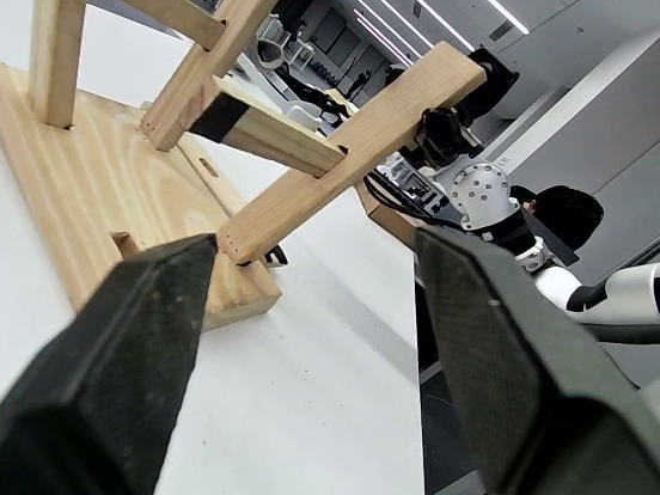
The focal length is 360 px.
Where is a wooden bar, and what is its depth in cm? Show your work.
Position in the image: (442, 77)
Edges: (230, 254), (466, 58)
Size in pixels = sqrt((466 - 230)**2 + (254 - 58)**2) = 307 px
True size ~ 21.8 cm
Depth = focal length * true size / size in pixels = 360 * 21.8 / 307 = 25.6 cm
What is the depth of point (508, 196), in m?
0.391
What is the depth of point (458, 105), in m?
0.299
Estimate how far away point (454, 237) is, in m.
0.081
